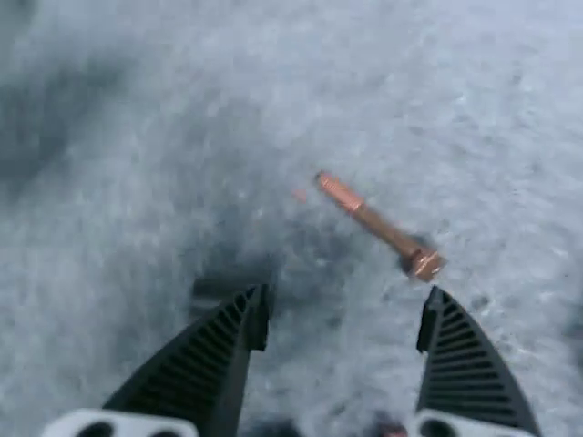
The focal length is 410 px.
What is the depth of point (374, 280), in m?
0.189
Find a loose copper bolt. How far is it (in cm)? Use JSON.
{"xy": [378, 227], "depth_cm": 19.6}
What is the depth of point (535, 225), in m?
0.201
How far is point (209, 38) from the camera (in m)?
0.259
